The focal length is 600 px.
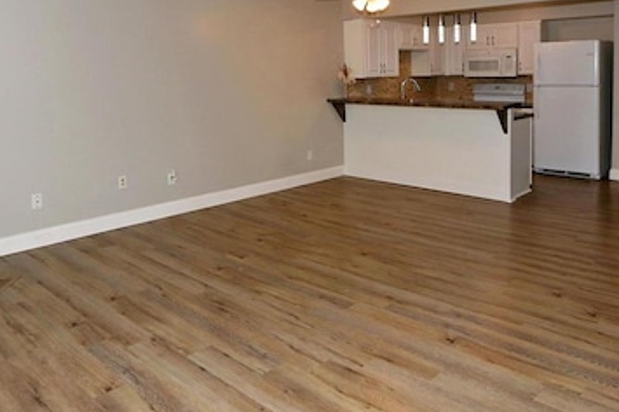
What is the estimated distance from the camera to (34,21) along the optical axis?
460 cm

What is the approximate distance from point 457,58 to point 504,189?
9.62 ft

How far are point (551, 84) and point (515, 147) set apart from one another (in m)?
1.90

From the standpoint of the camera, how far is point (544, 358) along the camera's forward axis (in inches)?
113

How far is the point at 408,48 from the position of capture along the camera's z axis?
26.7 ft

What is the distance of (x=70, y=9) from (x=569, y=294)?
4.28 meters

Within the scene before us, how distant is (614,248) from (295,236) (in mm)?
2494

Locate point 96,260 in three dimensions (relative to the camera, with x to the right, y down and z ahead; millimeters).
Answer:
(-1596, 406, 4499)

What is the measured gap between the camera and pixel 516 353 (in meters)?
2.94

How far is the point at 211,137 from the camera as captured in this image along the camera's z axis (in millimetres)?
6110

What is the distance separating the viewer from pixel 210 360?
9.66 feet

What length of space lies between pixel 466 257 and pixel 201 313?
2029 millimetres

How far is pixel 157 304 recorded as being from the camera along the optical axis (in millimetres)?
3650

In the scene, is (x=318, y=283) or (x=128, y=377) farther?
(x=318, y=283)

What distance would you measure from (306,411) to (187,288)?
5.36 feet

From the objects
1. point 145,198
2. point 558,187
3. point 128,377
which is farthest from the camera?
point 558,187

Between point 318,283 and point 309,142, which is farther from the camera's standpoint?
point 309,142

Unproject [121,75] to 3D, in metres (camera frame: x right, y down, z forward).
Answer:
(-1.67, -1.16, 5.24)

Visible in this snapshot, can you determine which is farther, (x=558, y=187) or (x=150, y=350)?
(x=558, y=187)

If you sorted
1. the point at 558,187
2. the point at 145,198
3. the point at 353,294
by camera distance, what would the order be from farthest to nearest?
the point at 558,187
the point at 145,198
the point at 353,294

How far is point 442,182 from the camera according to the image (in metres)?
6.80

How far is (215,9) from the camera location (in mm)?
5918

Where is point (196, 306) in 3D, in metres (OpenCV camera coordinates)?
(-0.68, 0.59, 3.61)
